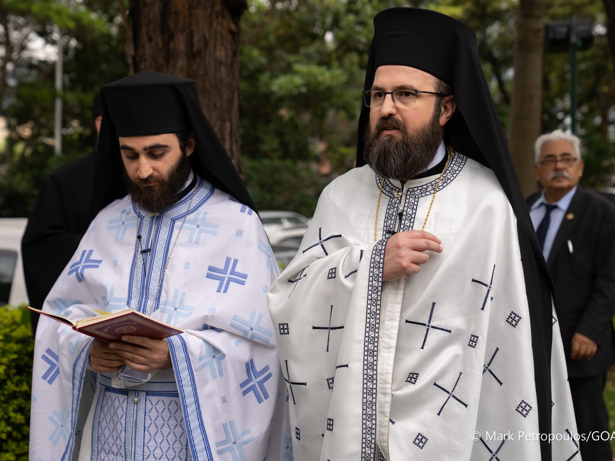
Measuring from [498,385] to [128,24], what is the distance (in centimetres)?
329

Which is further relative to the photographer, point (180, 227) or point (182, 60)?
point (182, 60)

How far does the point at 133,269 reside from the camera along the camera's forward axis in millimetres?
2988

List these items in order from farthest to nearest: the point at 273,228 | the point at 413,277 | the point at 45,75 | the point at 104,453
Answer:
the point at 45,75 > the point at 273,228 > the point at 104,453 > the point at 413,277

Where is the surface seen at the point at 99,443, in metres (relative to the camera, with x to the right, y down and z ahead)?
(-0.91, 0.93, 2.92)

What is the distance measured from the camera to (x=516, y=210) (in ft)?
8.07

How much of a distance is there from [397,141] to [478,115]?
0.99 feet

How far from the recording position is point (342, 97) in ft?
58.1

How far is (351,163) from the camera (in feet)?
75.1

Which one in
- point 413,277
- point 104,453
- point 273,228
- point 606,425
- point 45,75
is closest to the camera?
point 413,277

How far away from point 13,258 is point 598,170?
84.0 feet

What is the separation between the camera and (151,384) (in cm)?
286

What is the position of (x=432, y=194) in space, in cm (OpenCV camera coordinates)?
(47, -14, 257)

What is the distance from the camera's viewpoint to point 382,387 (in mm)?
2343

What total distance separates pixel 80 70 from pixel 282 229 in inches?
602

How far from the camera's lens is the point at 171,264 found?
9.63 ft

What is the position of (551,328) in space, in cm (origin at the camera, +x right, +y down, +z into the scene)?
(91, 36, 253)

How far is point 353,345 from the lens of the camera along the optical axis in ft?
7.85

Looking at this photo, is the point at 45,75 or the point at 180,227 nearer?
the point at 180,227

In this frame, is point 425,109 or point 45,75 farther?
point 45,75

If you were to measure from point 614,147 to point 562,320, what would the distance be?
26.4 metres

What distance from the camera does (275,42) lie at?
18534 millimetres

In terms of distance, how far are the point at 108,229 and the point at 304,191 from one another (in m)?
18.4
